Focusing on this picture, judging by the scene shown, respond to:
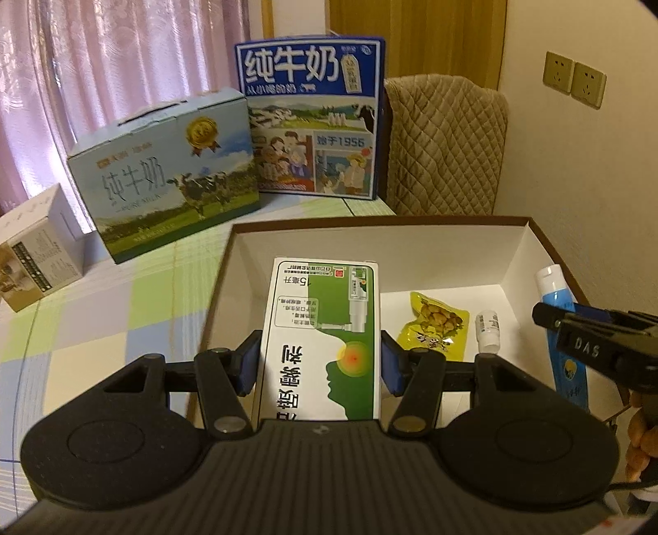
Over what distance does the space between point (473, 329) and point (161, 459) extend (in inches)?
14.34

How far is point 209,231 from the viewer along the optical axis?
0.485m

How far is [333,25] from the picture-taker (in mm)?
431

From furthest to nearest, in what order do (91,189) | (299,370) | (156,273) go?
(156,273)
(91,189)
(299,370)

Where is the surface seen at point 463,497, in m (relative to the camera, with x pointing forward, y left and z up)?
(0.037, -0.025, -0.041)

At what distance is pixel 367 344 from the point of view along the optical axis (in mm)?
133

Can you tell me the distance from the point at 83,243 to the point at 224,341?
44.7cm

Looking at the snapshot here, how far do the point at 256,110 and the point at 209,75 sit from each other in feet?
2.907

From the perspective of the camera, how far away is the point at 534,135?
23.71 inches

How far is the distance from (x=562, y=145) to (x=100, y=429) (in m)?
0.857

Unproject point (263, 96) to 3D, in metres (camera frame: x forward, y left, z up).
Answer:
(0.429, 0.091, 0.261)

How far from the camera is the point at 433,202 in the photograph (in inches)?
28.00

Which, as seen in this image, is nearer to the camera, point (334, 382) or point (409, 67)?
point (334, 382)

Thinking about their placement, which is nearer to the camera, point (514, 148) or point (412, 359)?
point (412, 359)

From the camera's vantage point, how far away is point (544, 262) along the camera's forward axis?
11.01 inches

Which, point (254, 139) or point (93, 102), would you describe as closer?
point (254, 139)

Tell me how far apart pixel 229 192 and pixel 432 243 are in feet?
1.044

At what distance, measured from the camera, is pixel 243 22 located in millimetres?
930

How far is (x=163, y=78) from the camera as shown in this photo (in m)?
1.006

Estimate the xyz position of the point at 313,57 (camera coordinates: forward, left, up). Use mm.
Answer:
(375, 10, 296)

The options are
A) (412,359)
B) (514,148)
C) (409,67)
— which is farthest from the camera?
(514,148)

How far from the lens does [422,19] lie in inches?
18.28

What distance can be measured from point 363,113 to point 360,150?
0.209 feet
